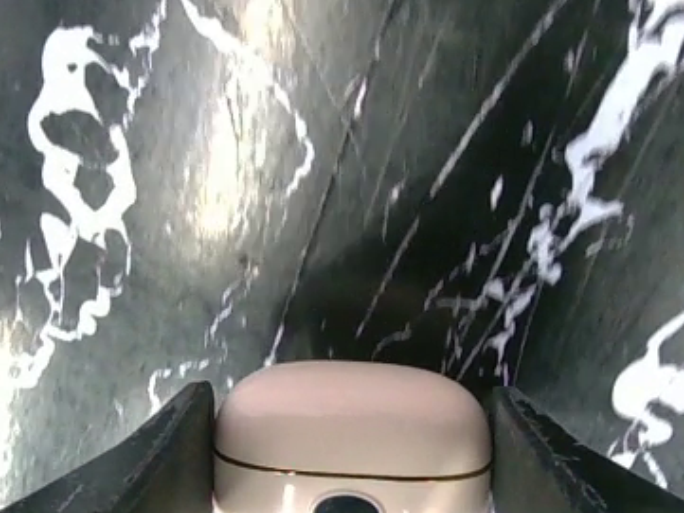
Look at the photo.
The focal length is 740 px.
What distance separates the surface at (258, 512) from the camera in millimetres? 127 millimeters
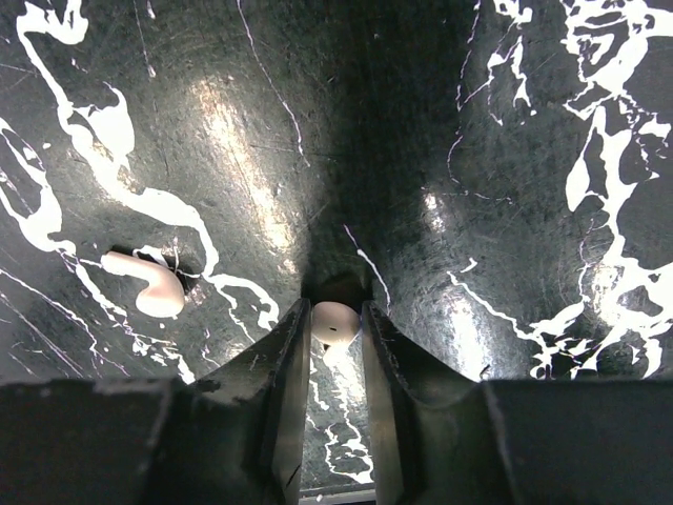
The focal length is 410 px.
What distance separates the surface at (76, 278) from the camera in millimetres? 152 millimeters
